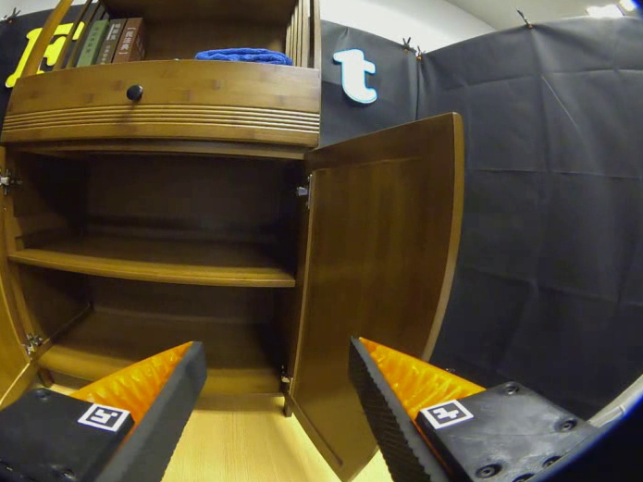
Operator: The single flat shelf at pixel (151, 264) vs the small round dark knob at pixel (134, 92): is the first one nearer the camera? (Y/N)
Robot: N
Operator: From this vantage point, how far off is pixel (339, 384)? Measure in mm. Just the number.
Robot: 348
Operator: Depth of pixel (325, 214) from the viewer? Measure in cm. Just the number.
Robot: 39.5
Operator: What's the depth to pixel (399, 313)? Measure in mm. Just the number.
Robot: 249
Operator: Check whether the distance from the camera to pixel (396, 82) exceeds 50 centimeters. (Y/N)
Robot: Y
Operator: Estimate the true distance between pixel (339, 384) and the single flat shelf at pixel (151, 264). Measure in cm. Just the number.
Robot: 37.0
